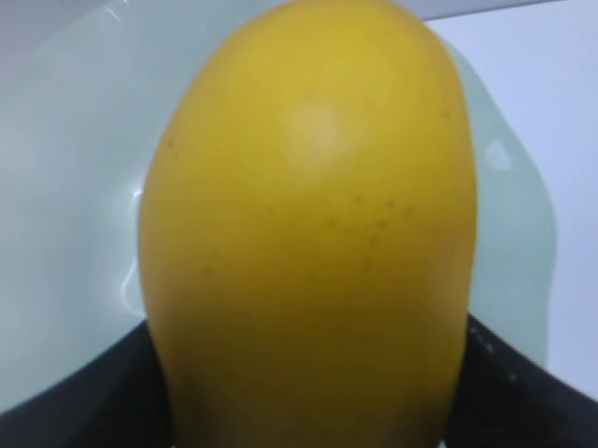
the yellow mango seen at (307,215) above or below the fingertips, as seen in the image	above
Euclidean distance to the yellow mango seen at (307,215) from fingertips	0.06 m
